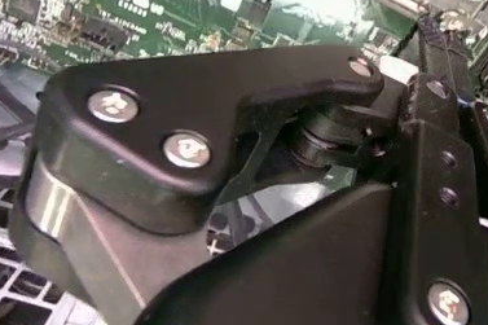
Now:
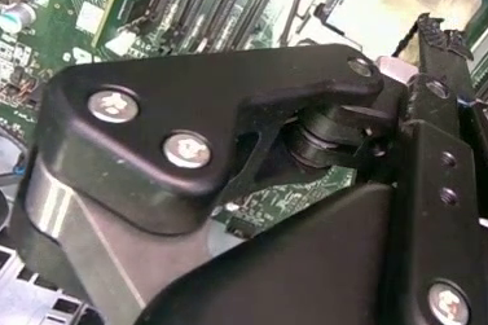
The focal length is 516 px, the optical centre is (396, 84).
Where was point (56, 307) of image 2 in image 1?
hidden
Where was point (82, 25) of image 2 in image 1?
out of view
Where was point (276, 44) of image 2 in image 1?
out of view
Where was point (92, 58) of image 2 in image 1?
out of view
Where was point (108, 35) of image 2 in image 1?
out of view
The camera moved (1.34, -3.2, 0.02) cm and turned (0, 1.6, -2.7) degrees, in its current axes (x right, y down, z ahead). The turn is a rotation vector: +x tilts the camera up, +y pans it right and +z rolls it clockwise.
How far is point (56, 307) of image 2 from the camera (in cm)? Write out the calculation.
In image 1: hidden, so can't triangulate
Estimated depth ≈ 23.7 cm
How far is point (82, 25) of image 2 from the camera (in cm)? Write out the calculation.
In image 1: out of view, so can't triangulate
Estimated depth ≈ 19.2 cm
